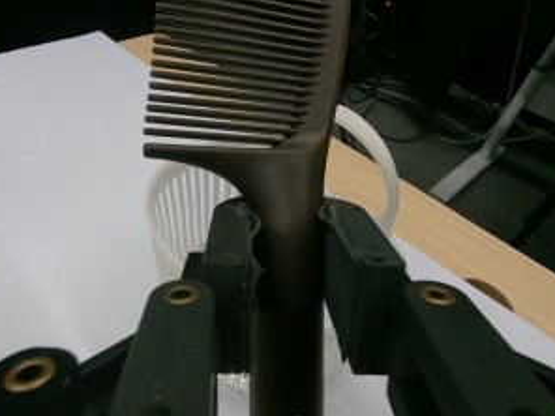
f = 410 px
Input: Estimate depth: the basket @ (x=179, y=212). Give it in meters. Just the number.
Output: 0.242
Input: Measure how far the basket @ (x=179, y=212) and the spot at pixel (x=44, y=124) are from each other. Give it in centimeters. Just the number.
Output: 23.0
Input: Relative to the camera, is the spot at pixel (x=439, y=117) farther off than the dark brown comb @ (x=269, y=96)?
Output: yep
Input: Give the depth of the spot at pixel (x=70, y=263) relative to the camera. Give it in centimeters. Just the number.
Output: 27.8
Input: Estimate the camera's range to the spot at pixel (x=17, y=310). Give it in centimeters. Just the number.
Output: 24.8
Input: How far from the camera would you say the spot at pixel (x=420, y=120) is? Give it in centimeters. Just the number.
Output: 170.2
